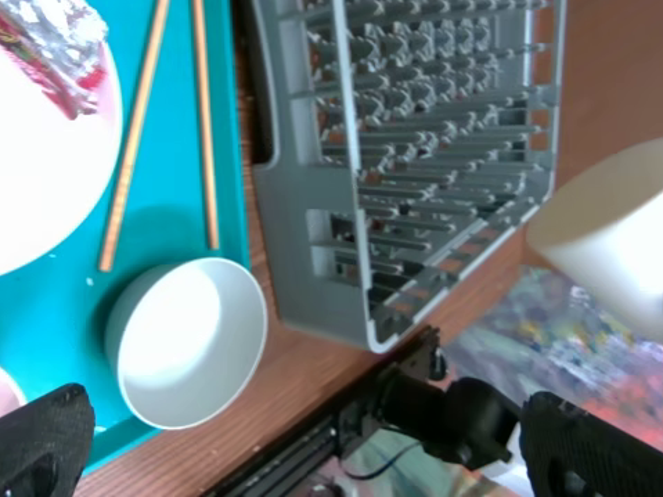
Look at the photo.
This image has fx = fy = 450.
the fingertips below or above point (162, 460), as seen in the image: above
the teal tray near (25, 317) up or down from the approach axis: down
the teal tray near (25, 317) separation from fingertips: 238 mm
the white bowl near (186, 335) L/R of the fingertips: left
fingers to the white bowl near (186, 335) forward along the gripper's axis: 214 mm
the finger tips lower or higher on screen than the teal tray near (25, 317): lower
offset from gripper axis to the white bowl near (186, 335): left 96 mm; down 142 mm
